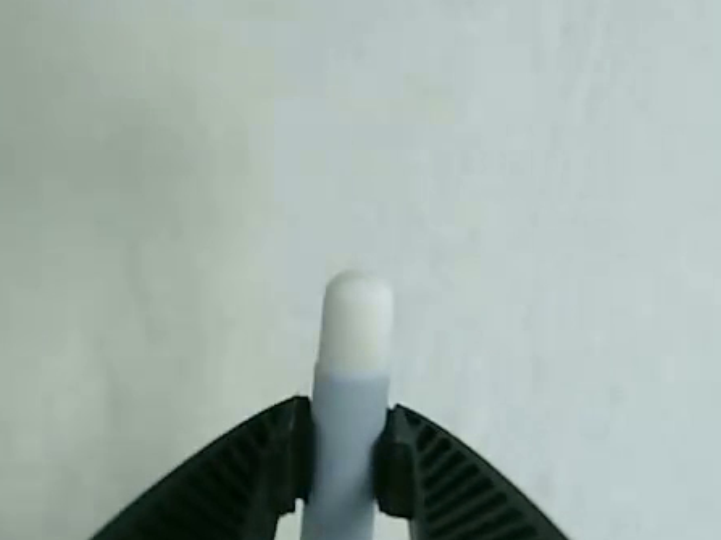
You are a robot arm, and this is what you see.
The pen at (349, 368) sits 13 cm from the camera.
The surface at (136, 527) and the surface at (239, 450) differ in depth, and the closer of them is the surface at (136, 527).
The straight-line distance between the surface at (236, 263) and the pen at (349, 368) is 10 cm.
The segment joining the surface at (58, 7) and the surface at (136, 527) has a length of 17 cm.
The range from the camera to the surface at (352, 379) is 13 cm.
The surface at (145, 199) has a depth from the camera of 22 cm.
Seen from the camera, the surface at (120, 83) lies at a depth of 22 cm.
